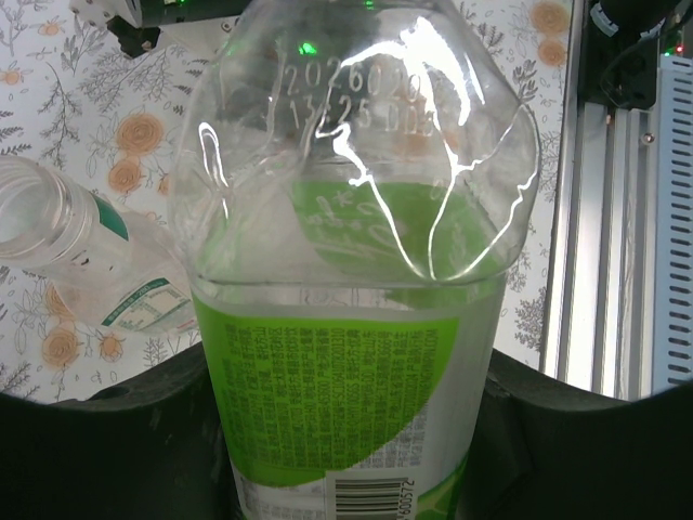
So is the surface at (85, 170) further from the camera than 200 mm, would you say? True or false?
True.

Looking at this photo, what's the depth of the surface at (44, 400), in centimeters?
Around 31.7 cm.

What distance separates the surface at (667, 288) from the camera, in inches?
Around 14.2 in.

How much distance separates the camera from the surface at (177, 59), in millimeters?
Around 389 mm.

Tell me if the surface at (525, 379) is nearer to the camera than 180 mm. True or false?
True.

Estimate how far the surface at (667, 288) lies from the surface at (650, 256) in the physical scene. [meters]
Around 0.030 m.

